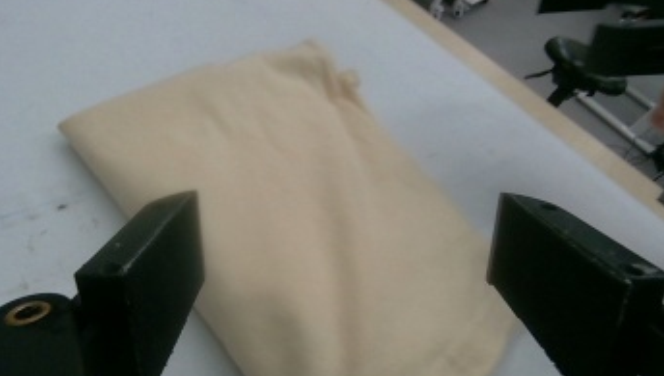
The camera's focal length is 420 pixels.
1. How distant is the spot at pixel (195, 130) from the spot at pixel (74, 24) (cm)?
I get 14.5cm.
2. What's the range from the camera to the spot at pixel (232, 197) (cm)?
The spot at pixel (232, 197) sits about 20.3cm away.
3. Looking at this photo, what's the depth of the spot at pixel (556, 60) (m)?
Maybe 1.534m.
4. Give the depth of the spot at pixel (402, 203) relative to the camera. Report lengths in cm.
Close to 27.3cm.
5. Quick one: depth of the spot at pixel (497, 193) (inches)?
Looks like 12.6in.
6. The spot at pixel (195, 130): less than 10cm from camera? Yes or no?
No
